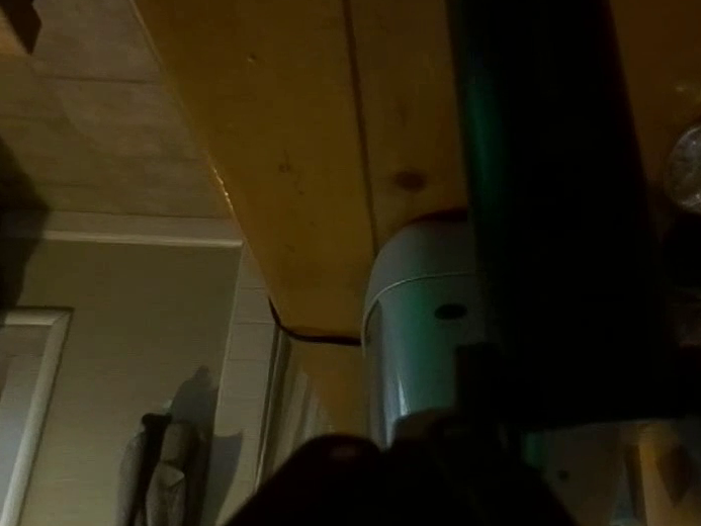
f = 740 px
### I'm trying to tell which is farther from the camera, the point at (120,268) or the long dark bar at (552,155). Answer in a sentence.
I think the point at (120,268).

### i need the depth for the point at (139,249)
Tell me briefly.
About 2.58m from the camera.

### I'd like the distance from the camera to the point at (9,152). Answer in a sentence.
It's about 2.33m away.

